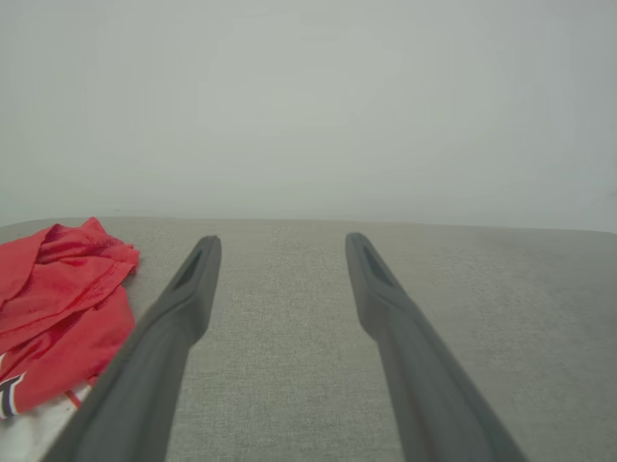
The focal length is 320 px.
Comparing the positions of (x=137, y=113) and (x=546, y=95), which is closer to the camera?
(x=137, y=113)

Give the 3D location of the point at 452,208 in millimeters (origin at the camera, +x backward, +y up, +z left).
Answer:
(-690, 48, -309)

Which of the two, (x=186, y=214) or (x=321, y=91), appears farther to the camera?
(x=186, y=214)

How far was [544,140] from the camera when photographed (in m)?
0.646

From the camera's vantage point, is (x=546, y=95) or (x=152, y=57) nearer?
(x=152, y=57)

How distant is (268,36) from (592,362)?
0.576m

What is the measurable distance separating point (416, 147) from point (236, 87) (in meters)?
0.352

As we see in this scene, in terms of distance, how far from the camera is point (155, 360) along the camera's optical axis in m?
0.066

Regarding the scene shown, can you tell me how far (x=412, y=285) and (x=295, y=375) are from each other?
168 mm

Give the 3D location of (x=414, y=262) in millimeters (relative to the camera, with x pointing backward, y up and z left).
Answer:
(-384, -38, -126)

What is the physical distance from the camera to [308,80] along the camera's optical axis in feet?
1.750

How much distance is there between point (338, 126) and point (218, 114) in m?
0.214

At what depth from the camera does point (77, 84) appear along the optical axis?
49.0 cm

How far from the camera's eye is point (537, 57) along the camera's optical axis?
0.566 meters

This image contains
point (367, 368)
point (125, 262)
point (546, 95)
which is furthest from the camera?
point (546, 95)

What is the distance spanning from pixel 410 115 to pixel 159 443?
62.0cm

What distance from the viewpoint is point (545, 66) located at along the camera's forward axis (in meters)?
0.575

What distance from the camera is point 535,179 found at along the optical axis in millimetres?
686

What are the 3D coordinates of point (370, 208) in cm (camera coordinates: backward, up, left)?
(-66.2, 4.8, -12.8)

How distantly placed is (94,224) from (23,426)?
207mm

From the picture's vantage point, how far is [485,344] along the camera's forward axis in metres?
0.279

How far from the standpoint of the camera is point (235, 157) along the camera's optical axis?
579 millimetres

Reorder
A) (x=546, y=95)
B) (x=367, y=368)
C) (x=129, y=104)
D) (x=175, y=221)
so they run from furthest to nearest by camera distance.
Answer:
1. (x=546, y=95)
2. (x=129, y=104)
3. (x=175, y=221)
4. (x=367, y=368)
